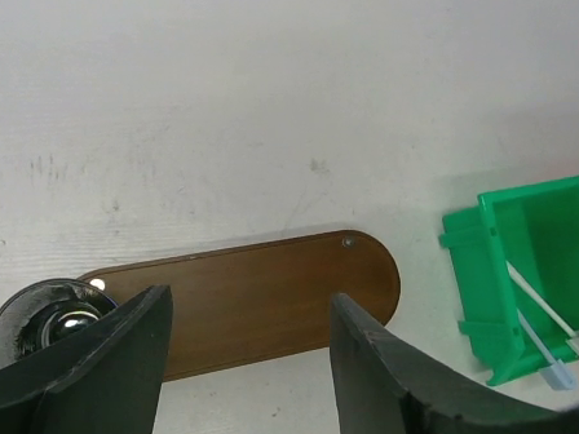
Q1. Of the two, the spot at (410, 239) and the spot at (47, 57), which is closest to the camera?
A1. the spot at (47, 57)

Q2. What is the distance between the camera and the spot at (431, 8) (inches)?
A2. 22.4 inches

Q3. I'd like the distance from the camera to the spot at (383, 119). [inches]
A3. 20.9 inches

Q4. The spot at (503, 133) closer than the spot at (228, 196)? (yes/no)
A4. no

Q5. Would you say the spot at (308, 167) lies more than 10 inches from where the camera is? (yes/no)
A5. yes

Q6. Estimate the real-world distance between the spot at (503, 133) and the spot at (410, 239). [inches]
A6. 6.6 inches

